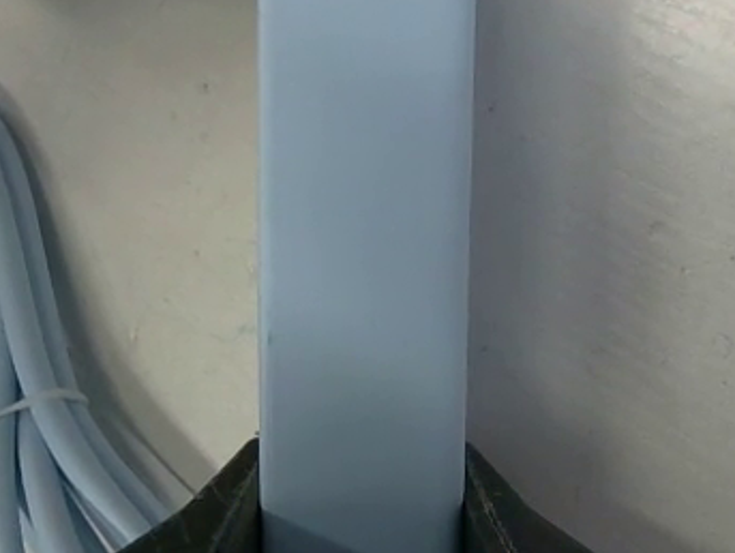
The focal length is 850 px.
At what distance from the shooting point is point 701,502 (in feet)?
0.416

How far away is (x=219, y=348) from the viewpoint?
178mm

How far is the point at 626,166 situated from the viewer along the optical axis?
13.2 centimetres

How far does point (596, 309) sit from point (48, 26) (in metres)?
0.144

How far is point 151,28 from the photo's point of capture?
184mm

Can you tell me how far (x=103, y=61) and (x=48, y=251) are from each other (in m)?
0.048

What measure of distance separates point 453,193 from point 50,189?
0.133 metres

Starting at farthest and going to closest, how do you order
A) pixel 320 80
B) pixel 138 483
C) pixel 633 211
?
pixel 138 483
pixel 633 211
pixel 320 80

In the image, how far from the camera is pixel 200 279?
0.180 meters

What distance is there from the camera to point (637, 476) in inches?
5.19

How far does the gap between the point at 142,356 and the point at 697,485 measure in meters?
0.121

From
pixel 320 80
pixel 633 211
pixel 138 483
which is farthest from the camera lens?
pixel 138 483

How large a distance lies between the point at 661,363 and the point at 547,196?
0.106 feet

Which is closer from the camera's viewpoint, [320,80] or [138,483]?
[320,80]

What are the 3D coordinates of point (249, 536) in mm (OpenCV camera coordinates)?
(-14, 30, 96)

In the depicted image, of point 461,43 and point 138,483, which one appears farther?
point 138,483

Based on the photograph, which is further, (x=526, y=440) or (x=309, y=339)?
(x=526, y=440)

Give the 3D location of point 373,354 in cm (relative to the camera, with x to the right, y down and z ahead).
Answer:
(0.1, 1.0, 10.4)

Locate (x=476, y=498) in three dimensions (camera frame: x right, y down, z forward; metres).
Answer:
(0.015, 0.029, 0.110)

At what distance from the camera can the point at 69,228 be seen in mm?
201

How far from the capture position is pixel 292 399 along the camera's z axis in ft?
0.341

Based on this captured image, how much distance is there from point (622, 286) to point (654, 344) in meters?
0.010

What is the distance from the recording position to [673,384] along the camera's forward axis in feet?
0.422
